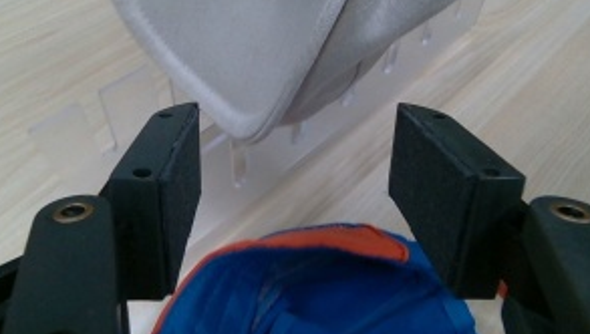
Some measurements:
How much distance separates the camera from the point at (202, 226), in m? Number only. 0.220
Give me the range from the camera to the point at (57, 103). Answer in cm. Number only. 28.9
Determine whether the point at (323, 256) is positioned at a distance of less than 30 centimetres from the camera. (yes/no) yes
